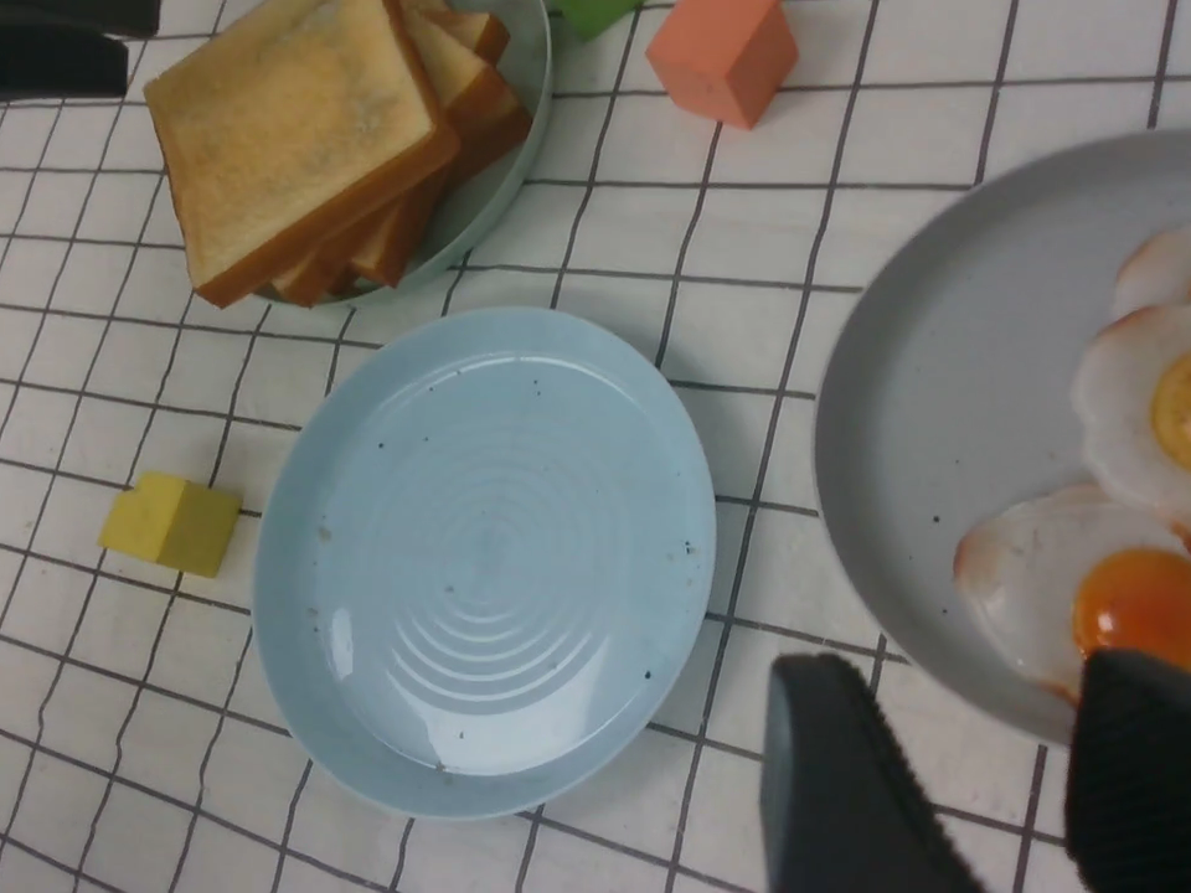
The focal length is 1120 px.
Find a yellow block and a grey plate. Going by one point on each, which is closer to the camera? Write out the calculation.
Yellow block: at (169, 522), depth ≈ 45.9 cm
Grey plate: at (945, 419), depth ≈ 35.6 cm
Compare the depths: 35.6 < 45.9
Answer: grey plate
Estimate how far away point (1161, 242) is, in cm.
33.7
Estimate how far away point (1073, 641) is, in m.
0.317
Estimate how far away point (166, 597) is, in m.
0.495
